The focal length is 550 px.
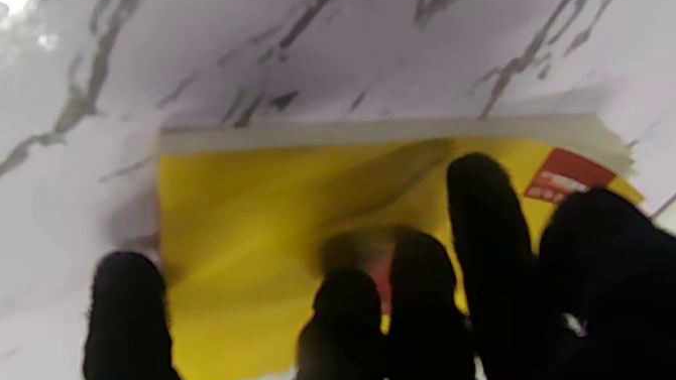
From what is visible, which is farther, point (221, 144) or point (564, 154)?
point (564, 154)

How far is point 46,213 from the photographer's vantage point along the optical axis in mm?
123

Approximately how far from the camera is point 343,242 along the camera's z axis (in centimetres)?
15.0

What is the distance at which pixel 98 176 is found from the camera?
0.123m

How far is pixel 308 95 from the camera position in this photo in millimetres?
134

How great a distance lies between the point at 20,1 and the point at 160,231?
59 millimetres

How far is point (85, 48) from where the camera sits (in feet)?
0.350

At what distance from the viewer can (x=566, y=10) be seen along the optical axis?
155 mm

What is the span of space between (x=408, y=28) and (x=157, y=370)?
0.309 feet

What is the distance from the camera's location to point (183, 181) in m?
0.130

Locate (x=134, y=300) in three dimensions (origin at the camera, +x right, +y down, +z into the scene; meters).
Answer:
(-0.038, 0.021, 0.106)

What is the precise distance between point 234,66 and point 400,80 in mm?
45

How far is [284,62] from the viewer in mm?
126

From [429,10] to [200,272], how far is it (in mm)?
88

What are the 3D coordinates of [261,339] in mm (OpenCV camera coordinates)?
(-22, 44, 165)

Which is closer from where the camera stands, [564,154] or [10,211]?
[10,211]

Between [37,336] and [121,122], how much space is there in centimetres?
6.2

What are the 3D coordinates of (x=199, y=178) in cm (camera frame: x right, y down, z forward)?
(-3.2, -0.3, 13.1)

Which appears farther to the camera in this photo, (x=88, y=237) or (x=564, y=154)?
(x=564, y=154)

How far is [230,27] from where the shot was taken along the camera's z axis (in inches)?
4.58
